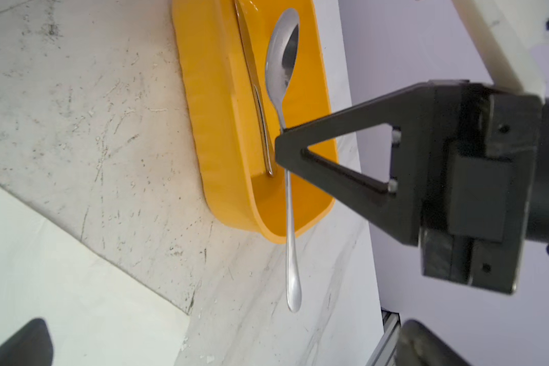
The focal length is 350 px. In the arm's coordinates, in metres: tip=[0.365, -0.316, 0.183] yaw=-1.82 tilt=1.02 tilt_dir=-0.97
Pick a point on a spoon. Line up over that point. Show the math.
Spoon: pixel (283, 48)
Spot straight below the gripper: (19, 284)
Offset right in the image ≈ 0.072 m
Offset up in the image ≈ 0.116 m
Image right, in the arm's axes = (cos(yaw), sin(yaw)) = (cos(-1.82), sin(-1.82)) = (-0.247, -0.969)
Image up, in the arm's axes = (-sin(yaw), cos(yaw)) = (0.969, -0.247)
Move = offset right × image right + offset up × image up = 0.072 × (-0.247, -0.969) + 0.116 × (0.969, -0.247) = (0.095, -0.098) m
New position = tip + move = (0.365, -0.316) + (0.095, -0.098) = (0.460, -0.414) m
Length of the move = √(0.095² + (-0.098)²) = 0.136 m
Lined up already (within 0.02 m)? 0.136 ≥ 0.02, so no
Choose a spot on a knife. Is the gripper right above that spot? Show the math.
Knife: pixel (238, 3)
Spot straight below the gripper: (19, 284)
Offset right in the image ≈ 0.181 m
Offset up in the image ≈ 0.250 m
Image right, in the arm's axes = (cos(yaw), sin(yaw)) = (cos(-1.82), sin(-1.82)) = (-0.247, -0.969)
Image up, in the arm's axes = (-sin(yaw), cos(yaw)) = (0.969, -0.247)
Move = offset right × image right + offset up × image up = 0.181 × (-0.247, -0.969) + 0.250 × (0.969, -0.247) = (0.198, -0.237) m
New position = tip + move = (0.365, -0.316) + (0.198, -0.237) = (0.563, -0.553) m
Length of the move = √(0.198² + (-0.237)²) = 0.309 m
Lined up (within 0.02 m)? 0.309 ≥ 0.02, so no
